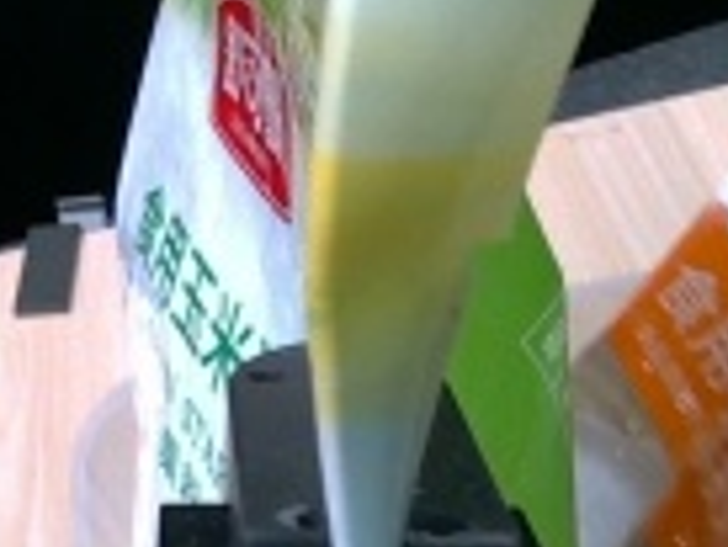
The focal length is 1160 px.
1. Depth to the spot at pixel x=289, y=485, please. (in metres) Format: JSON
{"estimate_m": 0.083}
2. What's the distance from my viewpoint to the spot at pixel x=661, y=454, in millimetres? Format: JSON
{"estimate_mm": 249}
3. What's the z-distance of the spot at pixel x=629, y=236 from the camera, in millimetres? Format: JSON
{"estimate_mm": 420}
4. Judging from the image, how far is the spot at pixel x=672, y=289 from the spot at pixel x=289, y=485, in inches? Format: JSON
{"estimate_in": 7.5}
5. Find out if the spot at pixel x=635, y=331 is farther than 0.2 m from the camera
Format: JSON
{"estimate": true}
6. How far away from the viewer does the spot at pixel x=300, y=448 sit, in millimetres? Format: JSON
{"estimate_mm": 88}
